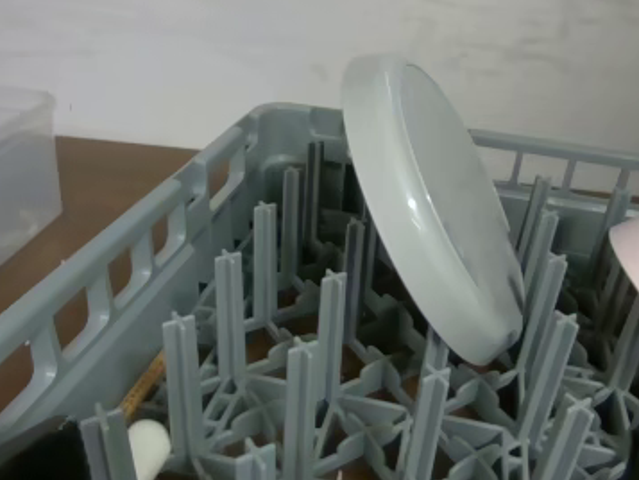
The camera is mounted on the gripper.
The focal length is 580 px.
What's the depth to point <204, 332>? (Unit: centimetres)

About 34.8 centimetres

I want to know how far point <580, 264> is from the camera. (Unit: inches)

About 17.5 inches

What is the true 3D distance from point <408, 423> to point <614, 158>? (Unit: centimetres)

About 26.4 centimetres

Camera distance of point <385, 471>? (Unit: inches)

About 10.6 inches

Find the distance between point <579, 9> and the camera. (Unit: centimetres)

About 53.8 centimetres

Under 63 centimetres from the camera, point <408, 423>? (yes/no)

Yes

